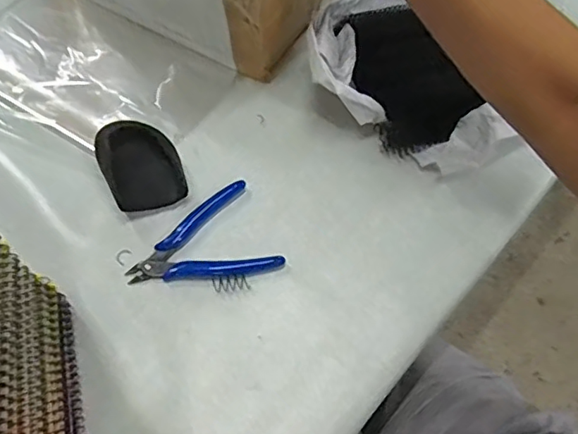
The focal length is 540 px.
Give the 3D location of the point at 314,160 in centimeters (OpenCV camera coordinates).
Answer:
(2.3, -5.2, 49.8)

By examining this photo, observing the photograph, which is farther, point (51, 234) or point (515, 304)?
point (515, 304)

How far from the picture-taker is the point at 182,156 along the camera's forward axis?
0.496 metres

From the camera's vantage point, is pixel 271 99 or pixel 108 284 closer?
pixel 108 284

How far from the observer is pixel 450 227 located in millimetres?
469

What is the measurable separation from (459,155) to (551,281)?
1070 millimetres

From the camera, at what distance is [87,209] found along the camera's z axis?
0.471m

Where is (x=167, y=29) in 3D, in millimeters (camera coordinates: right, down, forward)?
(-125, -192, 551)

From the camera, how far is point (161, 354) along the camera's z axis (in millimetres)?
408

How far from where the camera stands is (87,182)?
48.7cm

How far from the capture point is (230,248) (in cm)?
45.2

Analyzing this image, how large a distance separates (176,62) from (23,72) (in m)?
0.152

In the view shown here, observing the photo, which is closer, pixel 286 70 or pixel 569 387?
pixel 286 70

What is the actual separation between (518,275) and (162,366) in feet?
3.905

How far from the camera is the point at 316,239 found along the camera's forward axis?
0.461 meters

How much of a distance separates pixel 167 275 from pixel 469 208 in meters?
0.270

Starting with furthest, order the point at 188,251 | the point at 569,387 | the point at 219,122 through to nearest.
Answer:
the point at 569,387 → the point at 219,122 → the point at 188,251

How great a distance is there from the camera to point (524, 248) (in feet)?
4.693

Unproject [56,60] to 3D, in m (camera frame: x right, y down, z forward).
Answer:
(-0.240, -0.161, 0.552)

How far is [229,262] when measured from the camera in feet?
1.439

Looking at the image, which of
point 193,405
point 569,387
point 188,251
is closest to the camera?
point 193,405

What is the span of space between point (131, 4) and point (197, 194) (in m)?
0.222

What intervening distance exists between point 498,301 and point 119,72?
3.714 ft
